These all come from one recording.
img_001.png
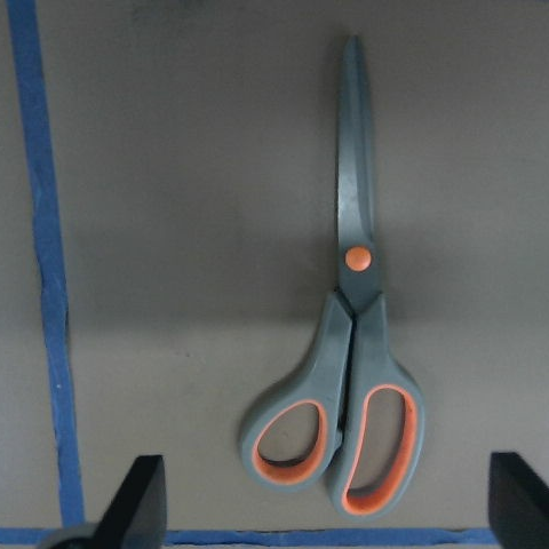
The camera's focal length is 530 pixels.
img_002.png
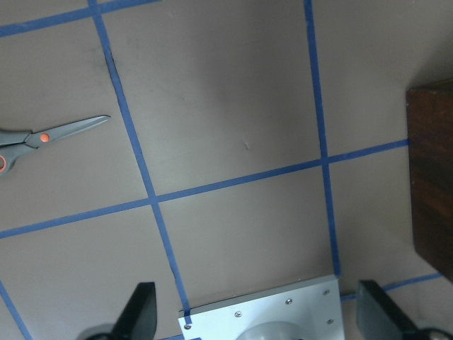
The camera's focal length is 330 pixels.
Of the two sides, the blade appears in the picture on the left.
